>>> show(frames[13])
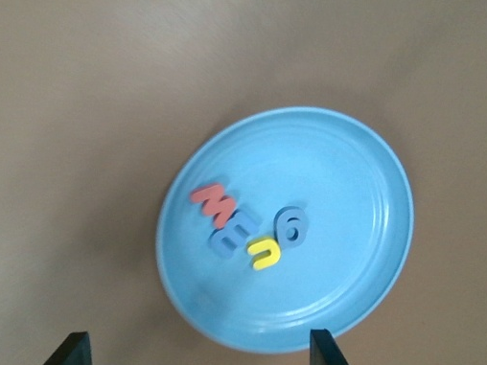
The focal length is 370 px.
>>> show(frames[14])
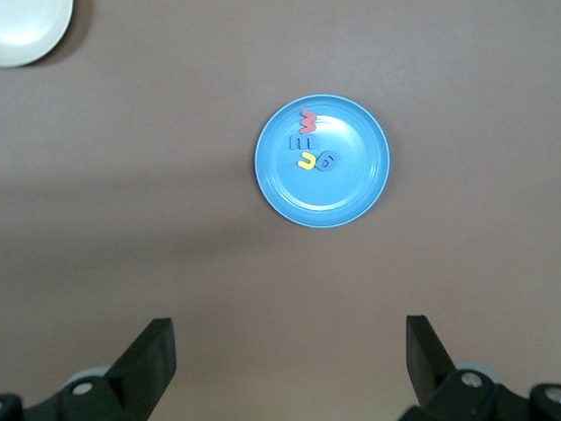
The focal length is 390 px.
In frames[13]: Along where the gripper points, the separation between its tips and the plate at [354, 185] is 0.133 m.
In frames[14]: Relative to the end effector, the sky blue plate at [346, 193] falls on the right.
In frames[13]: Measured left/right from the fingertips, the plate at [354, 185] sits 0.112 m to the right.
